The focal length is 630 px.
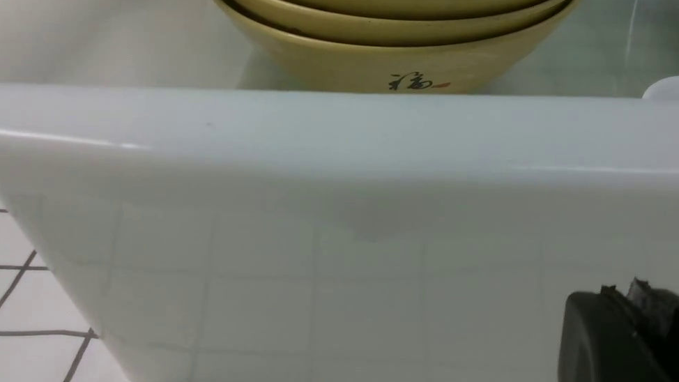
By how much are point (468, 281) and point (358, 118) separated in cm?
6.5

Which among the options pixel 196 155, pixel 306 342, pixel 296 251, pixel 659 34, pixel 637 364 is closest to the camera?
pixel 637 364

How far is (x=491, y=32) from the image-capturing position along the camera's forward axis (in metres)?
0.296

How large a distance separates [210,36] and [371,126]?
26.3cm

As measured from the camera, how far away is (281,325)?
0.204 metres

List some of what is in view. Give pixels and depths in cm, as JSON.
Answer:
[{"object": "white tub", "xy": [351, 150], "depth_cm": 12.8}]

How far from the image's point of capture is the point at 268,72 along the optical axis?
41.5cm

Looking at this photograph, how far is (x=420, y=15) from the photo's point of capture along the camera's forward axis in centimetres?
28.3

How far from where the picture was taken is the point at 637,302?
10.6 cm

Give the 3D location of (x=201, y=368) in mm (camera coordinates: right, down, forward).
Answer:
(-50, 65, 235)

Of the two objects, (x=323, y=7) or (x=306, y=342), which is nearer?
(x=306, y=342)

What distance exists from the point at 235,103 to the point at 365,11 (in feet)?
0.528

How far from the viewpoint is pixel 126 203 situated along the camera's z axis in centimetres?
13.9

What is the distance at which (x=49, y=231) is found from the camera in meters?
0.182

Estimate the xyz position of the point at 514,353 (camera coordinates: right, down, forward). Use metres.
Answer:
(0.056, 0.052, 0.201)

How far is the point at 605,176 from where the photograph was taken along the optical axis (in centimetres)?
12.0

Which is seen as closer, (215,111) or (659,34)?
(215,111)

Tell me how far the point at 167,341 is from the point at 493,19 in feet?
0.647
